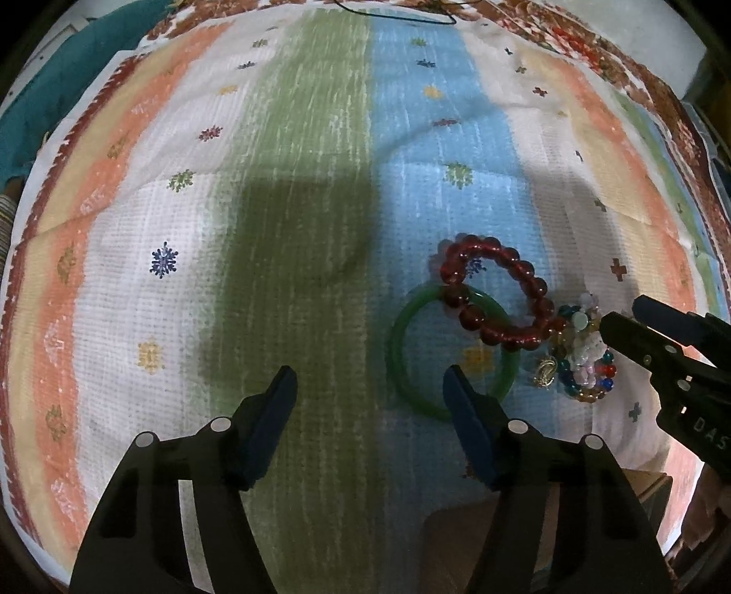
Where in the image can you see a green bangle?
(398, 336)

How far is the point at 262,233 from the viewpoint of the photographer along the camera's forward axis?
14.9 cm

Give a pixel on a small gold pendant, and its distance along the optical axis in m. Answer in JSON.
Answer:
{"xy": [546, 373], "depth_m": 0.139}

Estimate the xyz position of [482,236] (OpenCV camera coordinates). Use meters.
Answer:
(0.068, -0.040, 0.159)

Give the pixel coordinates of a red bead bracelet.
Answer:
(495, 292)

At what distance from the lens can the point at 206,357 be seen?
12.7 centimetres

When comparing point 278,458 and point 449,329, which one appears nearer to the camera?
point 278,458

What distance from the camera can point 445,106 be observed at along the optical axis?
19.1 cm

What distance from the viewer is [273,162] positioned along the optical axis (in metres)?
0.162

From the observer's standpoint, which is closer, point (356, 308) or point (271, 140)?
point (356, 308)

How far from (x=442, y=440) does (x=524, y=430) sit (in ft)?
0.221

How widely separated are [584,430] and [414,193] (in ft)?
0.631

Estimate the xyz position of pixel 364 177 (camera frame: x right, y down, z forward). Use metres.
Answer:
(-0.004, -0.078, 0.164)

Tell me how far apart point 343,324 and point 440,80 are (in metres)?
0.248

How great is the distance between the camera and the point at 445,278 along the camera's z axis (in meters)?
0.144

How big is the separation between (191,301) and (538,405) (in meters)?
0.207

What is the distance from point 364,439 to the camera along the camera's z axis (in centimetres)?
12.4

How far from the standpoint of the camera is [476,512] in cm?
11.6

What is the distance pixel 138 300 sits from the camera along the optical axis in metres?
0.129

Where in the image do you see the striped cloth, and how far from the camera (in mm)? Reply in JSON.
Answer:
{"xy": [292, 228], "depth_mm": 152}

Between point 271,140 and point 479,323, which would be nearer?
point 479,323
